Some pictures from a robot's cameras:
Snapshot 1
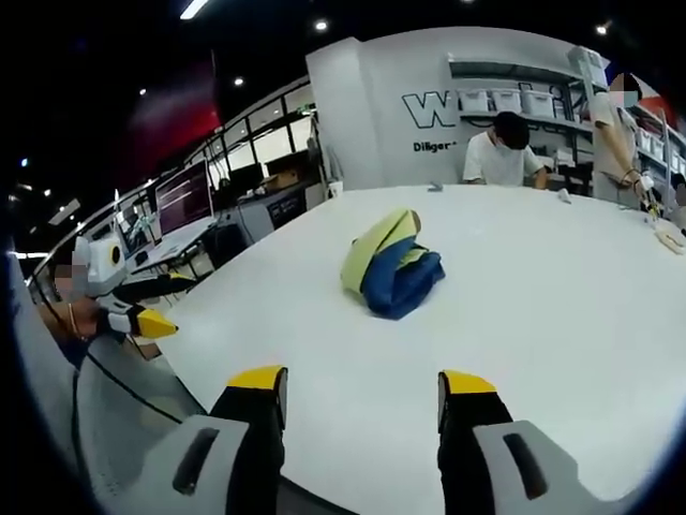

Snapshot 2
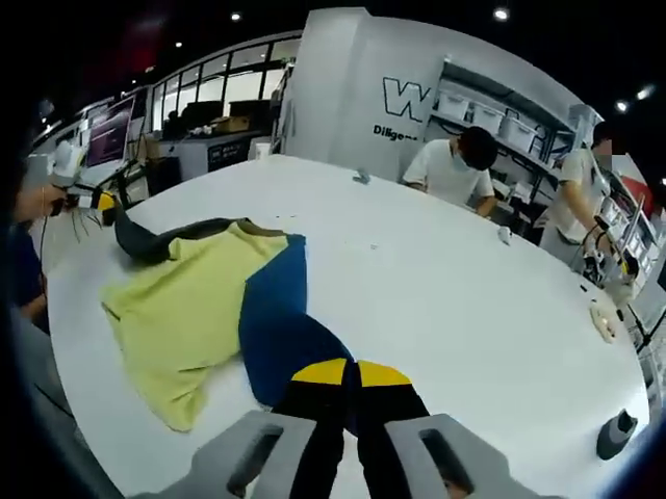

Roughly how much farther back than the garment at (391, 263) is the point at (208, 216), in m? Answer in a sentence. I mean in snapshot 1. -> The front-to-back separation from the garment at (391, 263) back to the point at (208, 216) is 0.345 m.
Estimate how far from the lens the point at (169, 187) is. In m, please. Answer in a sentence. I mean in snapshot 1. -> The camera's distance to the point at (169, 187) comes out to 0.645 m.
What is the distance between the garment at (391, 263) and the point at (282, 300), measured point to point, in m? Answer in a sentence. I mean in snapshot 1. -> The garment at (391, 263) and the point at (282, 300) are 0.222 m apart.
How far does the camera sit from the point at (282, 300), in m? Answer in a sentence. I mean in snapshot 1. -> The camera is separated from the point at (282, 300) by 0.417 m.
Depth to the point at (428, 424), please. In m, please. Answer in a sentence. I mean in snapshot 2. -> The camera depth at the point at (428, 424) is 0.048 m.
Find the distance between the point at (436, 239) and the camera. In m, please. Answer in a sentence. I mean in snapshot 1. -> The depth of the point at (436, 239) is 0.515 m.
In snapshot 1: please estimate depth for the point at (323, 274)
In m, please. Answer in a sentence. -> By my estimate, the point at (323, 274) is 0.478 m from the camera.
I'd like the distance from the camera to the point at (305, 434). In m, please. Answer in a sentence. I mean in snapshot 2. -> The z-distance from the camera to the point at (305, 434) is 0.049 m.
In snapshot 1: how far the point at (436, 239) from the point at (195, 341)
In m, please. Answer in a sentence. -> The direct distance between the point at (436, 239) and the point at (195, 341) works out to 0.571 m.
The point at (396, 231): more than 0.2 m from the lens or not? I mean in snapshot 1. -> yes
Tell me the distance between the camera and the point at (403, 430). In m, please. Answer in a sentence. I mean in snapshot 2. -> The camera's distance to the point at (403, 430) comes out to 0.048 m.
